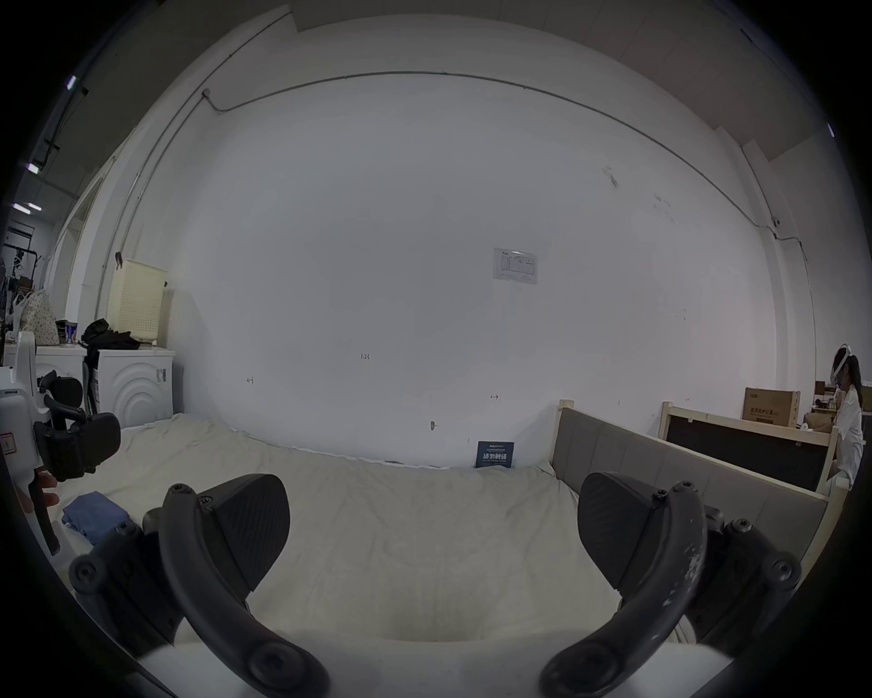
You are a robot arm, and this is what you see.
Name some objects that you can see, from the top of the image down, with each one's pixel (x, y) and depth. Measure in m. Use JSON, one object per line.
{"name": "white paper notice", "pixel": [508, 264], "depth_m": 1.180}
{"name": "dark blue sign", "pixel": [488, 454], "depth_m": 1.141}

